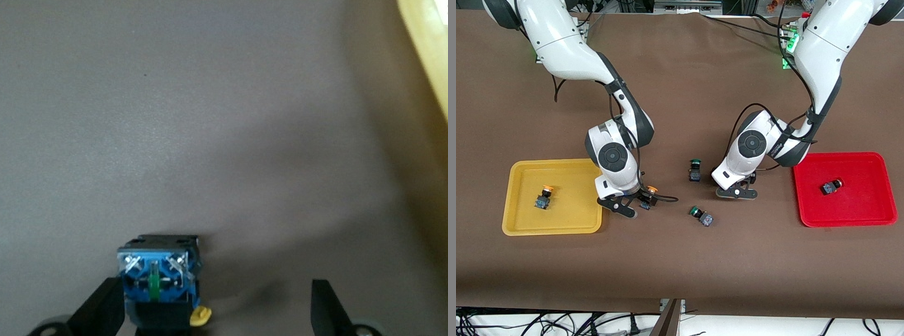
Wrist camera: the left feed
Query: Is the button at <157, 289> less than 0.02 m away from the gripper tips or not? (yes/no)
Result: No.
